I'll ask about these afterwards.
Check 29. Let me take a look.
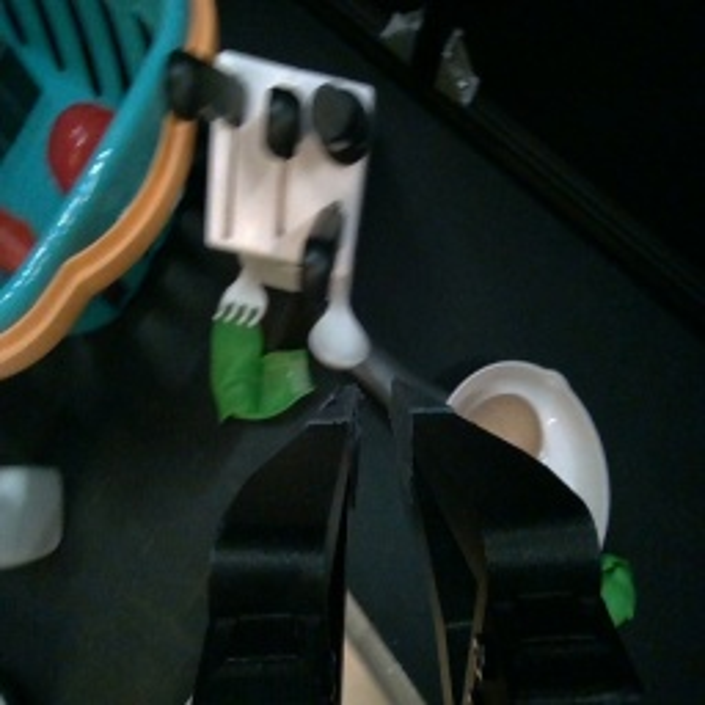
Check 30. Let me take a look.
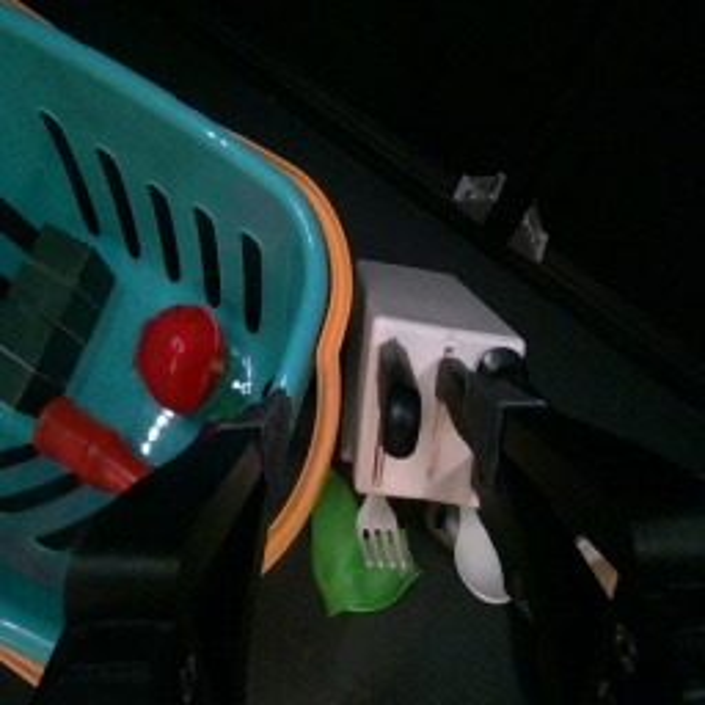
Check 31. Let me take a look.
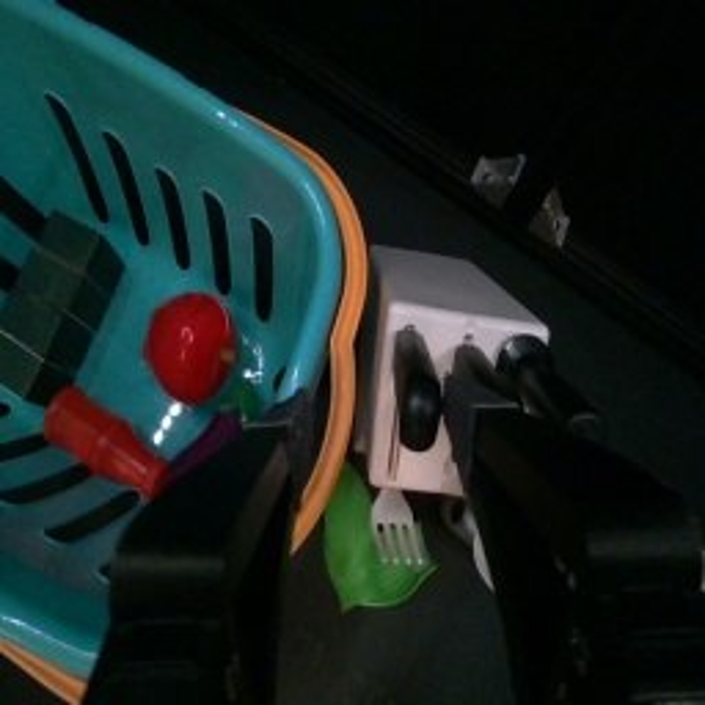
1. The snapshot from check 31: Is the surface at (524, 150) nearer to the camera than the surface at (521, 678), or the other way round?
the surface at (521, 678)
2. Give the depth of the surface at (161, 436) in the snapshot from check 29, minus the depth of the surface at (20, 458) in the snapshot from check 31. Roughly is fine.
5 centimeters
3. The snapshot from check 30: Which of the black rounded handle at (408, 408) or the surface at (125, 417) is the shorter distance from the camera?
the black rounded handle at (408, 408)
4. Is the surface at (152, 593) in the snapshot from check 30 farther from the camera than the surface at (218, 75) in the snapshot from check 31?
no
